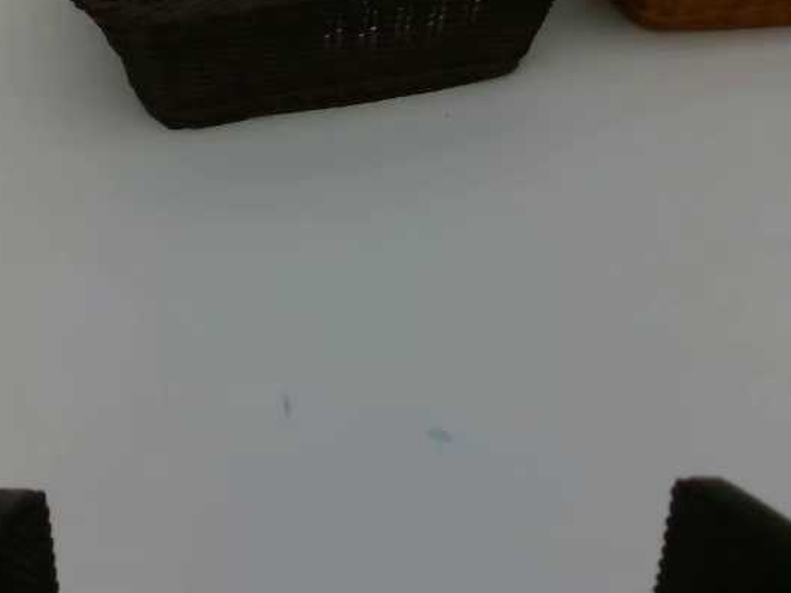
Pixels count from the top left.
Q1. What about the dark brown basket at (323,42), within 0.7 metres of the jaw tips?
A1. yes

